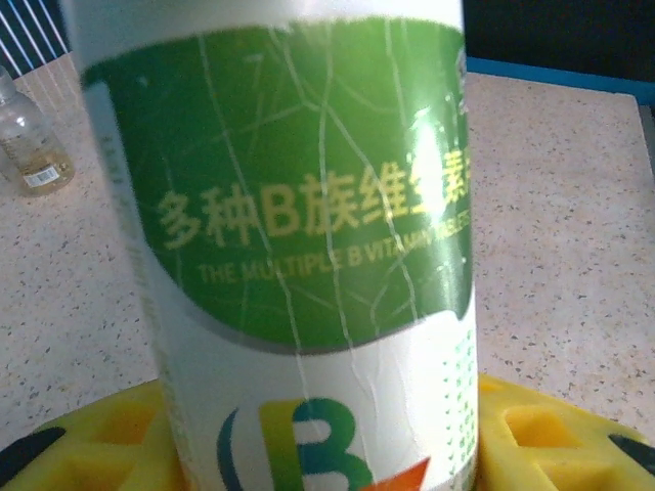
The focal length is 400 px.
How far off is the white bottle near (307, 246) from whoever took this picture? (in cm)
The camera is 4.4 centimetres from the white bottle near (307, 246).
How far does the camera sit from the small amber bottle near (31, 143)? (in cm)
31.2 centimetres.
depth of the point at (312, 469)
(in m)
Roughly 0.049 metres.
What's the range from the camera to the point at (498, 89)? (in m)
Around 0.445 metres.
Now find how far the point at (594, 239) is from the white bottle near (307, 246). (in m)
Best guess: 0.315 metres.
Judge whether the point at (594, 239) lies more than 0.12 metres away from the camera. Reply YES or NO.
YES
